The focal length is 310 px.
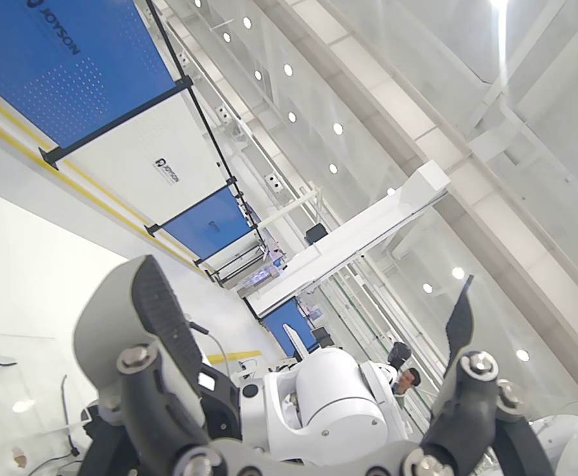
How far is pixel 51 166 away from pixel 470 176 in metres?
4.818

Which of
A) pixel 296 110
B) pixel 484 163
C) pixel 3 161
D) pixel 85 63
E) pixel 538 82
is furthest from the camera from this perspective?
pixel 296 110

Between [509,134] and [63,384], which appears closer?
[63,384]

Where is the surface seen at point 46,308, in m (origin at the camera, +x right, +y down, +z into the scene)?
(-0.317, 0.092, 0.410)

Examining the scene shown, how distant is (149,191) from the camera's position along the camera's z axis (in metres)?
3.183

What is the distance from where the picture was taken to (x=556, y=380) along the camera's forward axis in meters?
4.208

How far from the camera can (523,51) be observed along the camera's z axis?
315.3cm

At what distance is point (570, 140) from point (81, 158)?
4843mm

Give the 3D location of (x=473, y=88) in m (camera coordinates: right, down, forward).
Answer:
(2.418, -1.990, 3.961)

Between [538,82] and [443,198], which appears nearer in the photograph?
[538,82]

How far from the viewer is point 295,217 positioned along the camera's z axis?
283.54 inches

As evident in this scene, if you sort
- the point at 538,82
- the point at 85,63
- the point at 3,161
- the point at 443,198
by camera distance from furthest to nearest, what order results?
the point at 443,198 > the point at 538,82 > the point at 85,63 > the point at 3,161

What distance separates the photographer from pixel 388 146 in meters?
5.281

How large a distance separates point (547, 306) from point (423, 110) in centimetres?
341.6

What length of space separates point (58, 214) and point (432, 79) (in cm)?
475.6

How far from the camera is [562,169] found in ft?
11.095

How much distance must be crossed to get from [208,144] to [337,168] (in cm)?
408.0

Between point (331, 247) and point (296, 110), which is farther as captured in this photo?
point (296, 110)

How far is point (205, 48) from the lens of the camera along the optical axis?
23.495 ft

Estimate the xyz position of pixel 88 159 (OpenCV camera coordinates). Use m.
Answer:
(-1.580, -0.621, 2.573)

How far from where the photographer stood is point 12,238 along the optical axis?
44.3cm

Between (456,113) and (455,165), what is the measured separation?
74.1cm

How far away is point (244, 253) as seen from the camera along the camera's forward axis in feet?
16.931
